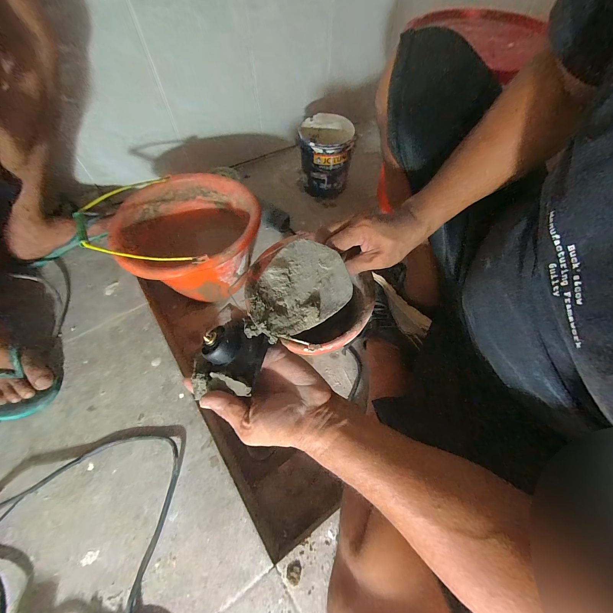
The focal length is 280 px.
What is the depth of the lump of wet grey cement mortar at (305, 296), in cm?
31.8
